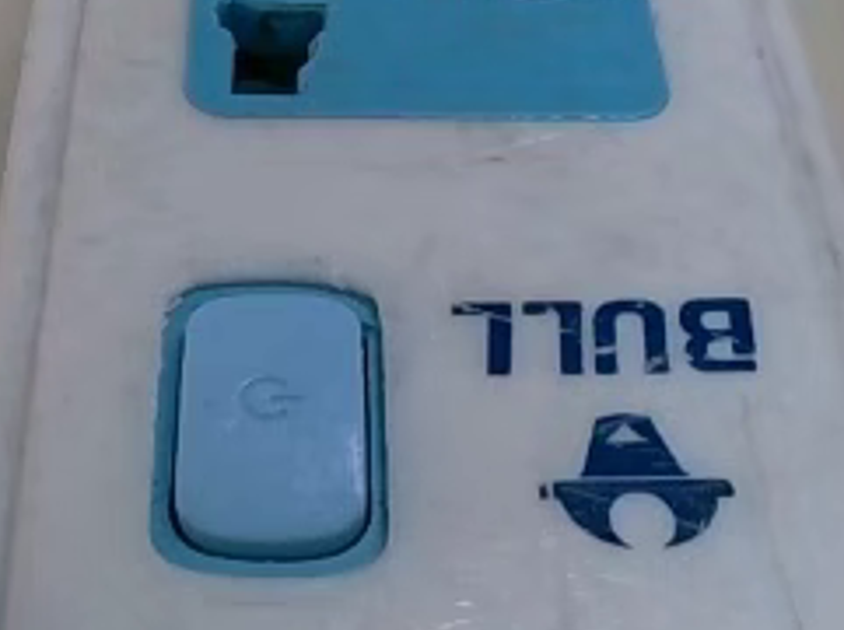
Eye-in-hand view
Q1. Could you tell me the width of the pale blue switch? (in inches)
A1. about 0.4 in

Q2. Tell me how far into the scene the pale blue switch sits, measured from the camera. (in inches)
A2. about 3.1 in

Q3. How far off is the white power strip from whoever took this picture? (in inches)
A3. about 3.4 in

